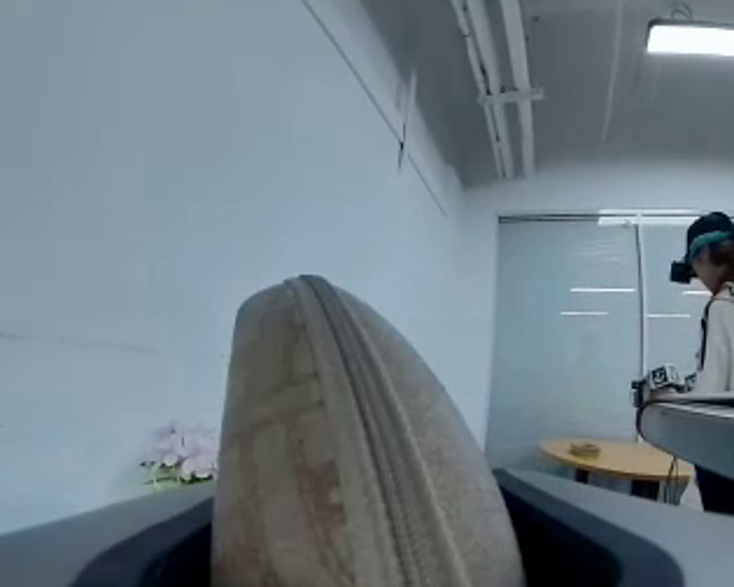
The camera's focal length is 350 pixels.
Q: Find the case. Give the pixel, then the depth in m.
A: (360, 536), 0.06 m
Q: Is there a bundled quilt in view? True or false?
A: False.
Q: How far does the camera sit from point (620, 196)?
A: Approx. 2.19 m.
Q: How far away from the viewer does point (520, 217) sit?
A: Approx. 2.51 m.
